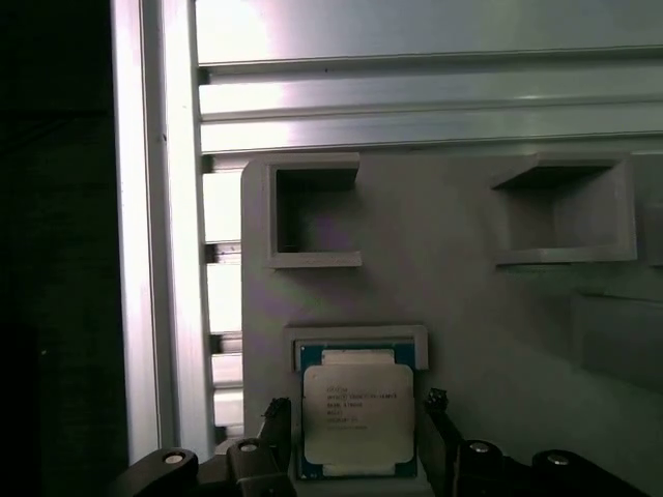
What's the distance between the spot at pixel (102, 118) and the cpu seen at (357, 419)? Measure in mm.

1104 millimeters

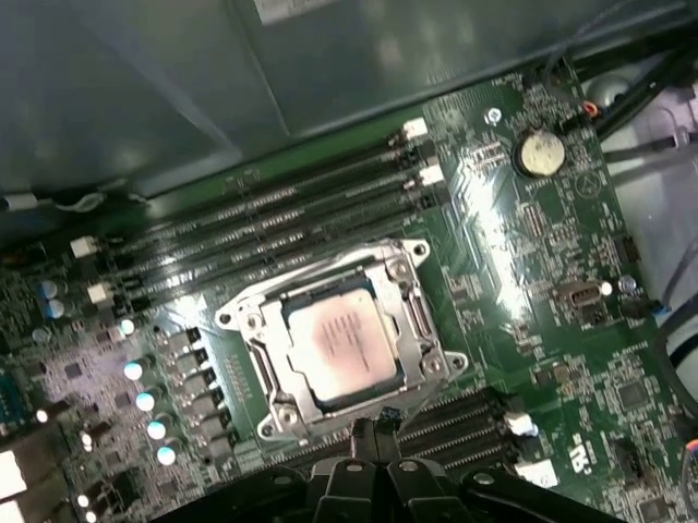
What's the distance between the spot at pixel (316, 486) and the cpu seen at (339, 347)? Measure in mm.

96 millimeters

